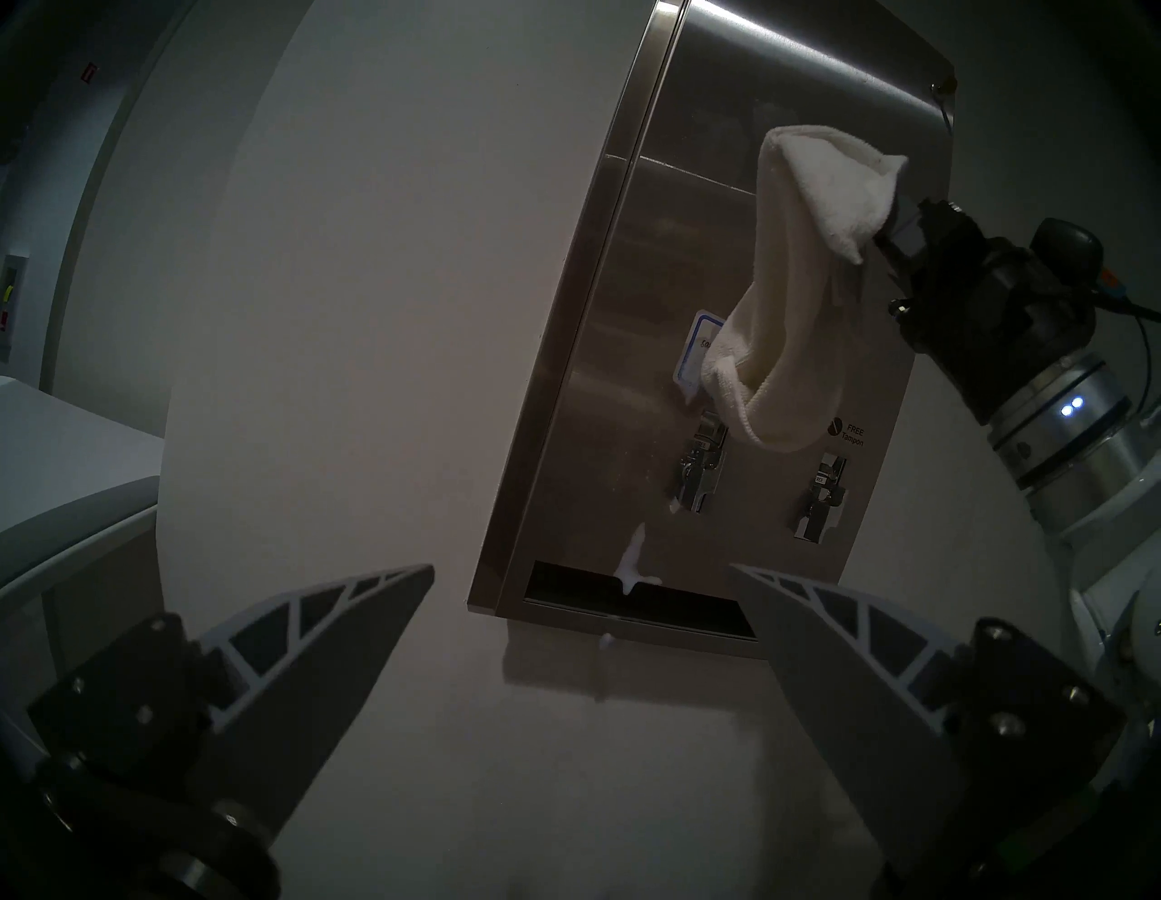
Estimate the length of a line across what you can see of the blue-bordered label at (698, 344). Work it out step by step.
Actual span ~ 6.4 cm
Edge pixels: (681, 392), (711, 313)
Span in pixels = sqrt((711 - 681)**2 + (392 - 313)**2) = 85 px
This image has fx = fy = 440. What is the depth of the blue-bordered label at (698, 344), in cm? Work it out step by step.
Depth = focal length * actual span / span in pixels = 440 * 6.4 / 85 = 33.1 cm
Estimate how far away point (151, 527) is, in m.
0.330
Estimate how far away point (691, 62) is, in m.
0.296
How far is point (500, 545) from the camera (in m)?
0.353
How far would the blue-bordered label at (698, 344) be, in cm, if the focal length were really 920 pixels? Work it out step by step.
Depth = focal length * actual span / span in pixels = 920 * 6.4 / 85 = 69.3 cm
